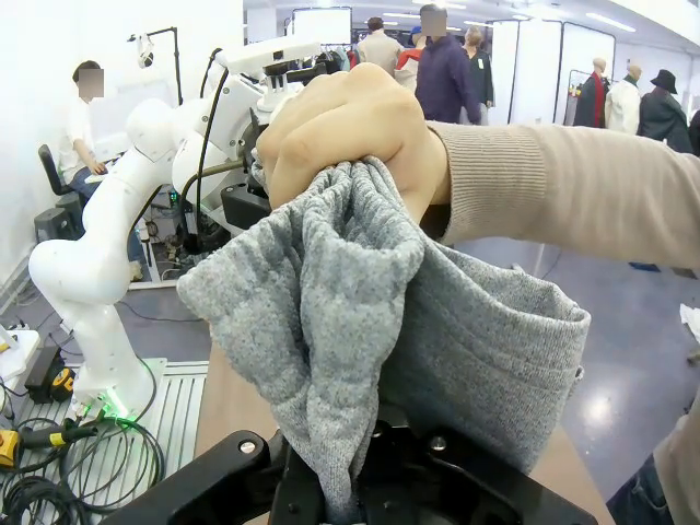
camera-to-spot at pixel (403, 68) distance: 11.9 feet
the spot at pixel (603, 366) depth (from camera): 6.0 feet
the spot at pixel (151, 53) range from camera: 6.8 feet
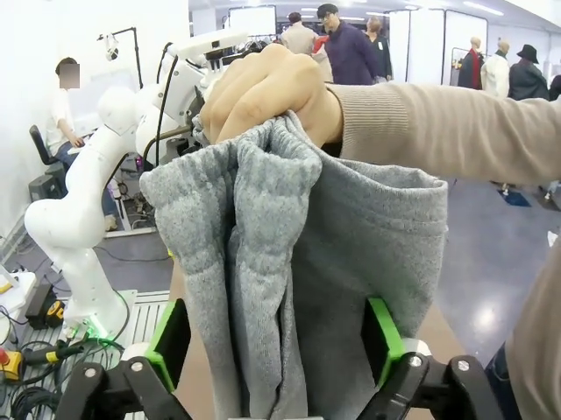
camera-to-spot at pixel (482, 303) distance: 5.6 feet
the spot at pixel (454, 353) depth (from camera): 1.7 feet
the spot at pixel (488, 35) range from camera: 13.6 feet
